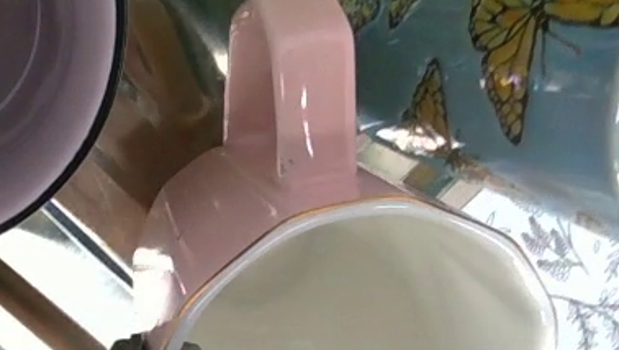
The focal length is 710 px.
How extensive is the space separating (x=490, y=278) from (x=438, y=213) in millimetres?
23

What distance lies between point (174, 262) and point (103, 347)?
0.350ft

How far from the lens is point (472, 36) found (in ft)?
0.572

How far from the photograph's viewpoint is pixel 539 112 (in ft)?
0.517

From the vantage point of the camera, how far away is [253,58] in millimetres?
146

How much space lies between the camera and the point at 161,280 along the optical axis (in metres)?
0.146

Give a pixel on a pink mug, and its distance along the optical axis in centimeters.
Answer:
(387, 342), 17.5 centimeters

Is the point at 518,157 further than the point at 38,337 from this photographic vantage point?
No

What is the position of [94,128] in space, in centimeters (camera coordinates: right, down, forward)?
(-4.1, -0.9, 13.1)

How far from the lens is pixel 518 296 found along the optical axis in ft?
0.479

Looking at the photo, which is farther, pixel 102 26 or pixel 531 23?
pixel 531 23

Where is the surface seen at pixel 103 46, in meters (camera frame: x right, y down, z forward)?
(-0.038, -0.024, 0.130)

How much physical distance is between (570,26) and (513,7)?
17 millimetres

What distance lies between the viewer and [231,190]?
0.151 m

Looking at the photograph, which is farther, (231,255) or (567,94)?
(567,94)

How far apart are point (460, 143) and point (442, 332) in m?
0.049

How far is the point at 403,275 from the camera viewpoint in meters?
0.169

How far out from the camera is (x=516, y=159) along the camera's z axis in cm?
17.0
